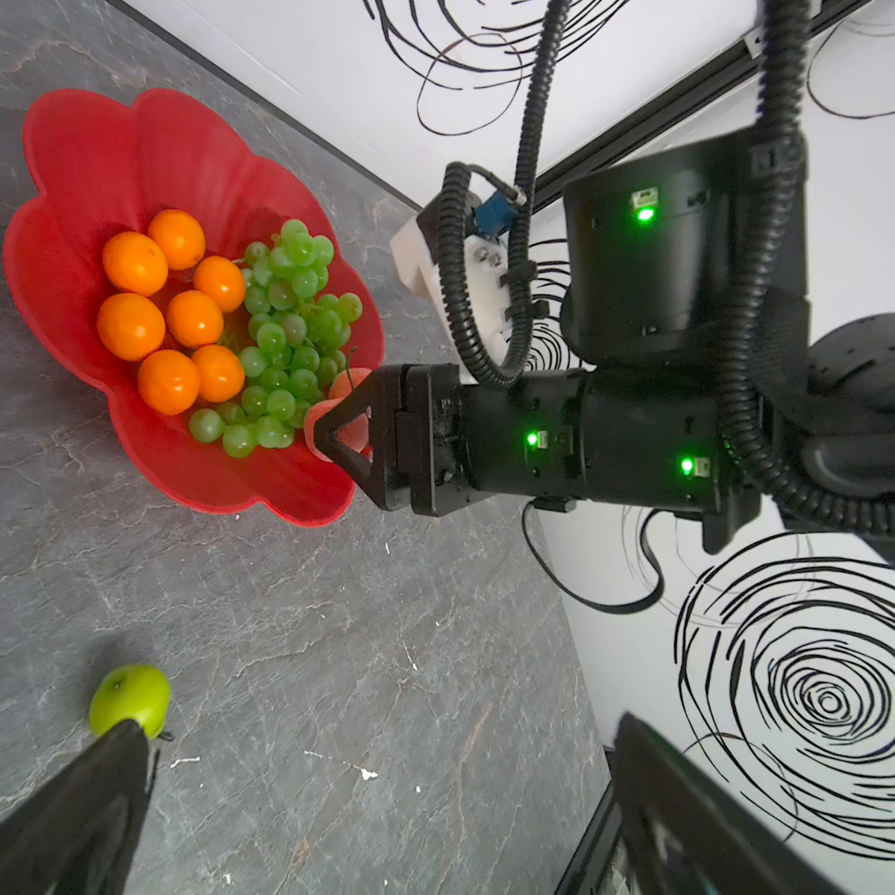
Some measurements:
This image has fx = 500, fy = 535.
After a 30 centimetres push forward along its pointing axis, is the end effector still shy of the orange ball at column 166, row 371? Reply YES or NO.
NO

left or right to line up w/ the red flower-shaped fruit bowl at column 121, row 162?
left

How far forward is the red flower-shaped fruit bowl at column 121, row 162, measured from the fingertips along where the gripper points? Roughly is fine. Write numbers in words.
twenty-six centimetres

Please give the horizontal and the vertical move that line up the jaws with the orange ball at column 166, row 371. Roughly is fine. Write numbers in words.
left: eleven centimetres / up: one centimetre

